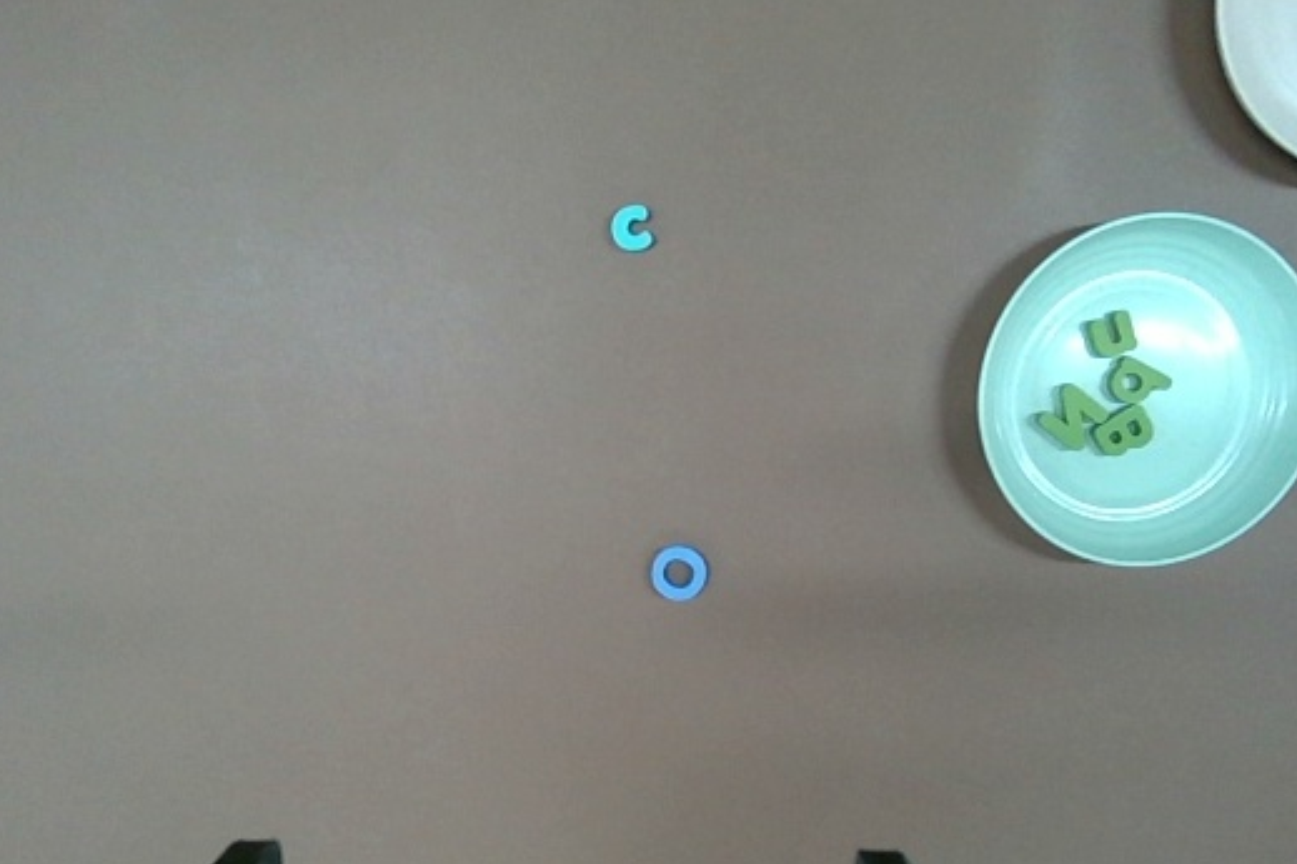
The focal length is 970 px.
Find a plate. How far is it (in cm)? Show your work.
Position in the image: (1155, 374)
Edges: (1154, 214), (1154, 564)
Apparent size = 564 − 214 = 350 px
Physical size ≈ 19.8 cm
Depth = focal length × physical size / apparent size = 970 × 19.8 / 350 = 54.9 cm
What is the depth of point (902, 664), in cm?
59.6
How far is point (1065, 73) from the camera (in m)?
0.539
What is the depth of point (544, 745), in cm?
60.5
